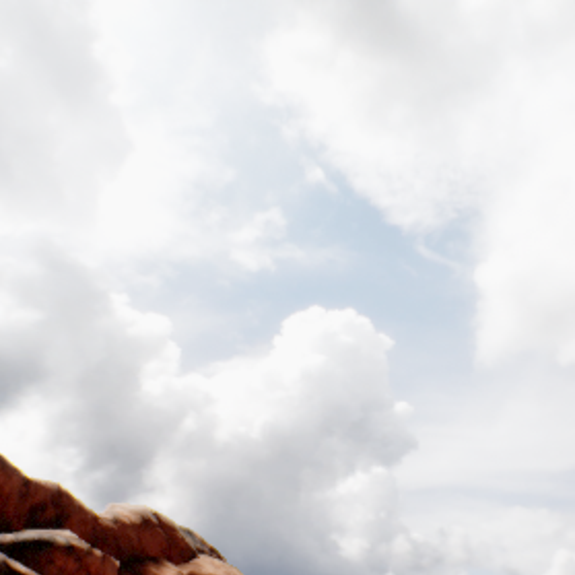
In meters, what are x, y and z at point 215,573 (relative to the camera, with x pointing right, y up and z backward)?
(-3.73, -15.75, -34.55)

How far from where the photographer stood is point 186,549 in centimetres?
3523

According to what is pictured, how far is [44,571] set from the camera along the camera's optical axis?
72.7 feet

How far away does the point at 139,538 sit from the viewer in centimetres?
3240

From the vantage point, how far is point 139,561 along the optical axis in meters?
31.4

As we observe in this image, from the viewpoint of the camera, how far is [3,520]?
25363mm

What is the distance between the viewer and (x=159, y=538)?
3380 cm

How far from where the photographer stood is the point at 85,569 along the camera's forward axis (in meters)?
24.1

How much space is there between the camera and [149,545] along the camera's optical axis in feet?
108

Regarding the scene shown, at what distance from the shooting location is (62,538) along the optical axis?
23.8 metres
